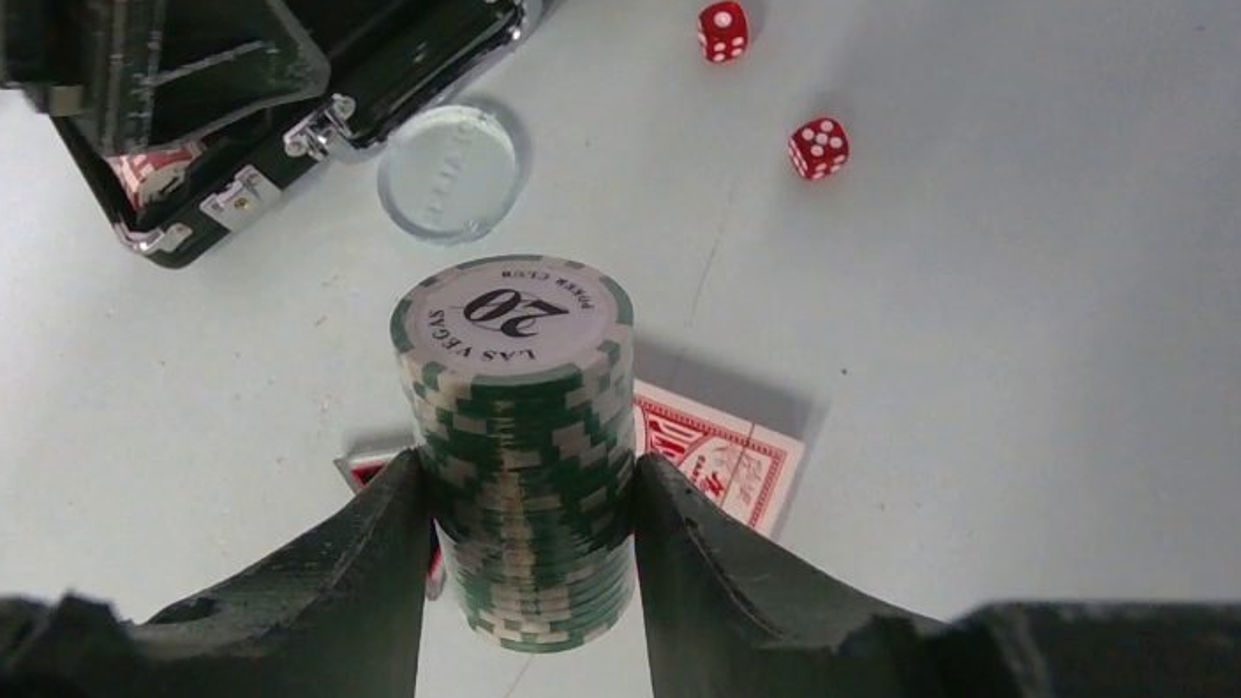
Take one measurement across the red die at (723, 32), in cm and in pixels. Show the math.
Real size ≈ 2.3 cm
Endpoints: (714, 3), (732, 59)
Apparent size = sqrt((732 - 714)^2 + (59 - 3)^2) = 59 px
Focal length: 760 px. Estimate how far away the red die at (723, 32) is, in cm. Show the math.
Depth = focal length * real size / apparent size = 760 * 2.3 / 59 = 29.6 cm
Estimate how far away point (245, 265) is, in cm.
35.0
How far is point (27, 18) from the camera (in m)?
0.181
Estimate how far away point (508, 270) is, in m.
0.134
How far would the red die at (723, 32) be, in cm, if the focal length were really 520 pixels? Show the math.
Depth = focal length * real size / apparent size = 520 * 2.3 / 59 = 20.3 cm
